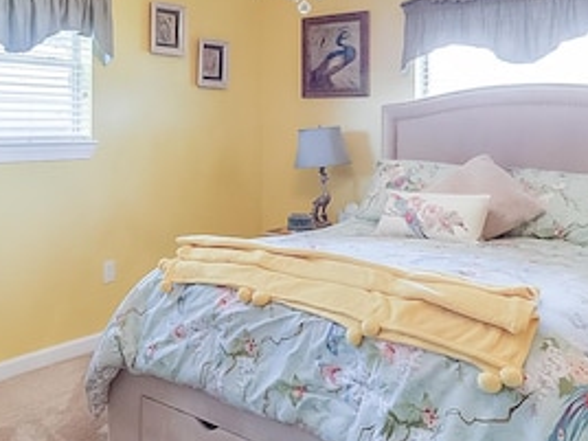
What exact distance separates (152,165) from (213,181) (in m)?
0.52

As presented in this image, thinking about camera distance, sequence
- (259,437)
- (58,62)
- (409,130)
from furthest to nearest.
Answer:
1. (409,130)
2. (58,62)
3. (259,437)

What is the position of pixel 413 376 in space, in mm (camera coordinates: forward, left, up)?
(1640, -273, -358)

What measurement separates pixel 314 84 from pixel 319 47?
24 centimetres

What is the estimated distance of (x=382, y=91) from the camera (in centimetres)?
395

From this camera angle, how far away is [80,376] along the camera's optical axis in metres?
3.17

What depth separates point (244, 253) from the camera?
214 centimetres

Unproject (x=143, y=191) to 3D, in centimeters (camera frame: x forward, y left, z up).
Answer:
(369, 88, 17)

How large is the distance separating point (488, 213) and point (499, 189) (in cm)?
16

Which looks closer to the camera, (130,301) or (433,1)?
(130,301)

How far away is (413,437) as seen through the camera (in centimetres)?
160

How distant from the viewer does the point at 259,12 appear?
432 centimetres

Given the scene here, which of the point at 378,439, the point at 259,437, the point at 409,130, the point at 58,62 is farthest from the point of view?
the point at 409,130

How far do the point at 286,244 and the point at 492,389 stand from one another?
1036 millimetres

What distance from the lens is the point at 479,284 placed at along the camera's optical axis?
1773 mm

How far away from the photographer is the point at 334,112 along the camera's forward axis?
413cm

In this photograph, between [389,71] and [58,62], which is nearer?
[58,62]

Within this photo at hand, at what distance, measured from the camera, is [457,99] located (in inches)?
141

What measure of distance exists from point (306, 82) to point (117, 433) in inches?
103

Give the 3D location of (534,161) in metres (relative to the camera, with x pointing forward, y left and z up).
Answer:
(3.38, -1.18, 0.32)

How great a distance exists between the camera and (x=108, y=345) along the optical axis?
223cm

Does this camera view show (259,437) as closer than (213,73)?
Yes

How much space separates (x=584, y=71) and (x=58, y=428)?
3002 millimetres
